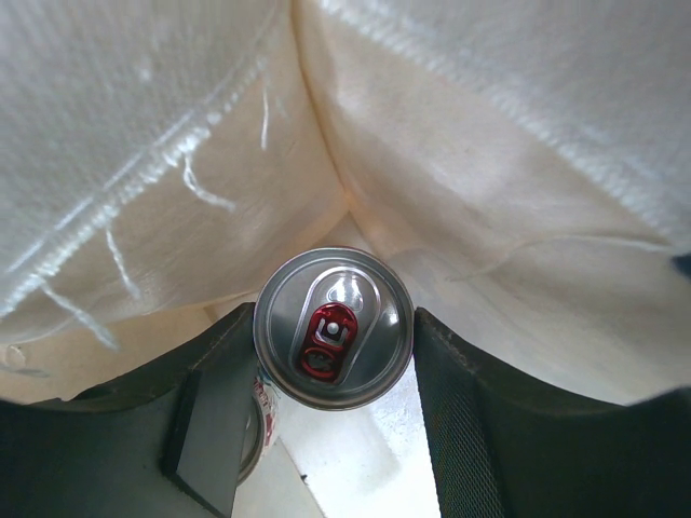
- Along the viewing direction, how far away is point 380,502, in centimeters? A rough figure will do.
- 27 cm
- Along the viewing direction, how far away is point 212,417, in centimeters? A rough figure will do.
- 9 cm
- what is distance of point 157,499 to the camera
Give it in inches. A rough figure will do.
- 3 in
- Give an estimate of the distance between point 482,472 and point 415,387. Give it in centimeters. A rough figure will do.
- 20 cm
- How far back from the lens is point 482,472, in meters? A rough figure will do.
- 0.07 m
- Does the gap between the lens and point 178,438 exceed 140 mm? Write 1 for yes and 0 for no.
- 0
